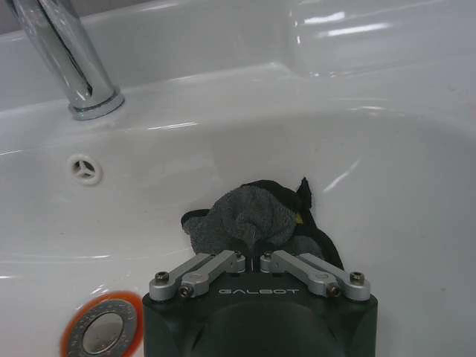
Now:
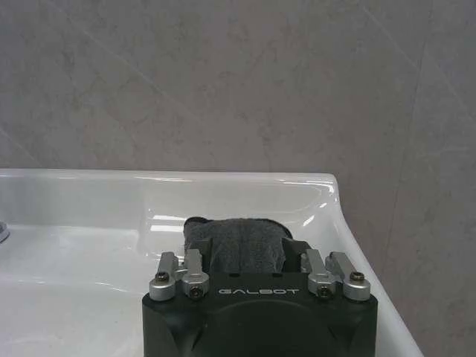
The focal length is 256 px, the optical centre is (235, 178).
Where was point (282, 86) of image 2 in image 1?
out of view
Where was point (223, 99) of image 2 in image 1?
out of view
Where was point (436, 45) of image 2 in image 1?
out of view
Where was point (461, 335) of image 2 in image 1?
out of view
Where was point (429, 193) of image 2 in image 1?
out of view
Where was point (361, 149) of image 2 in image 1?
out of view
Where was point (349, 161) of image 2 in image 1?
out of view
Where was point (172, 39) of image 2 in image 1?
out of view
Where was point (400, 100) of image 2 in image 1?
out of view
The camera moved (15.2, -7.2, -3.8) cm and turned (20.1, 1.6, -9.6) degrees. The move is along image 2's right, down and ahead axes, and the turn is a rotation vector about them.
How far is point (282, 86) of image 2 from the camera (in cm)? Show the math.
Match in image 1: out of view, so can't triangulate
Depth by eye ≈ 29.2 cm
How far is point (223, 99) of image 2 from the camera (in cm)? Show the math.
Match in image 1: out of view, so can't triangulate
Depth by eye ≈ 30.2 cm
